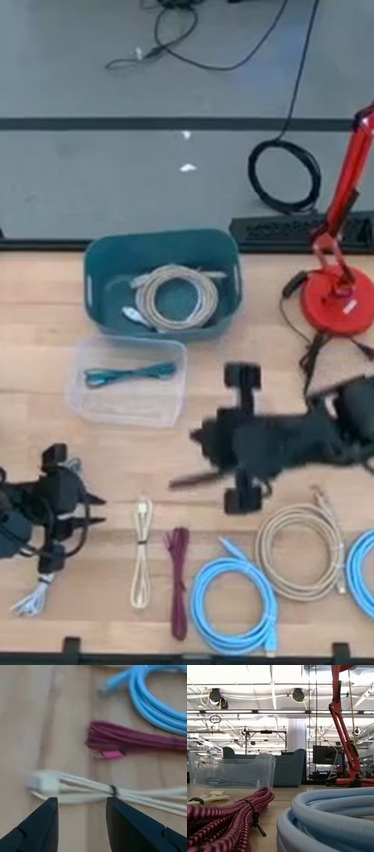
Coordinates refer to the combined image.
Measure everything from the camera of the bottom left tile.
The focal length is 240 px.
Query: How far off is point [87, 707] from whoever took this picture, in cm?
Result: 27.6 centimetres from the camera.
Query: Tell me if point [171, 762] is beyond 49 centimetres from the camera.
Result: Nope.
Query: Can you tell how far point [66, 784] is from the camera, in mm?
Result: Depth: 205 millimetres.
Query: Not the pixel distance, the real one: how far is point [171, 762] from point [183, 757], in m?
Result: 0.016 metres or so.
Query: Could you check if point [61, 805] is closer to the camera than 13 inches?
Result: Yep.
